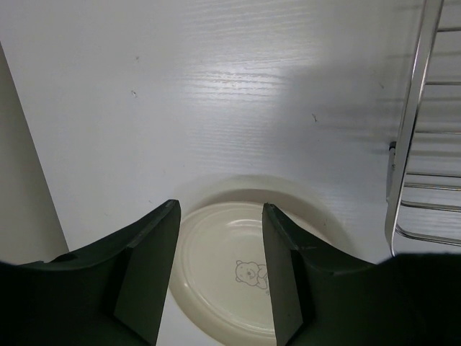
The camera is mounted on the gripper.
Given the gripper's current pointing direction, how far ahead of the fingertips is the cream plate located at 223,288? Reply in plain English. Ignoring sideways offset, the cream plate located at 223,288 is ahead of the fingertips along the approach axis by 2.6 cm.
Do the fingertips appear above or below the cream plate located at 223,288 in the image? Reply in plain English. In the image, the fingertips are above the cream plate located at 223,288.
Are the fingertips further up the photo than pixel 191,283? Yes.
